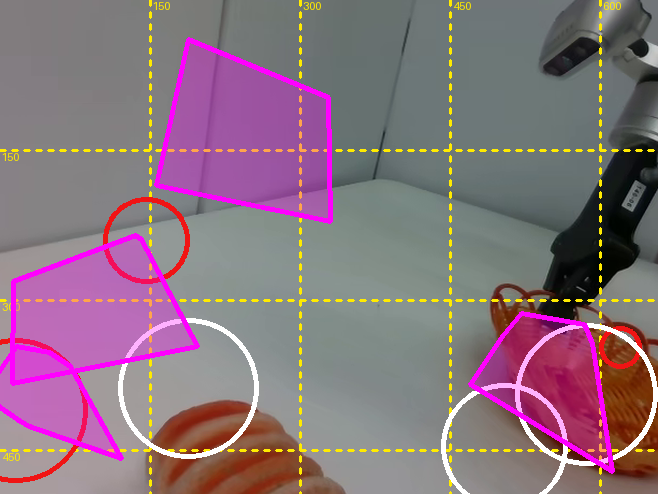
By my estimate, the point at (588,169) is 82.1 cm from the camera.
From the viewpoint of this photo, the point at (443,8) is 87.5 cm away.
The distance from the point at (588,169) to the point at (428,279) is 35.0 cm.
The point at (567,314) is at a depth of 45.2 cm.
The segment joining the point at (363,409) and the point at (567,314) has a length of 17.1 cm.
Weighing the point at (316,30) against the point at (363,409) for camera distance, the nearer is the point at (363,409).
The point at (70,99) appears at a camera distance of 47.3 cm.
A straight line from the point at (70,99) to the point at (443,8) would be 56.6 cm long.
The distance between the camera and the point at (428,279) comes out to 59.1 cm.
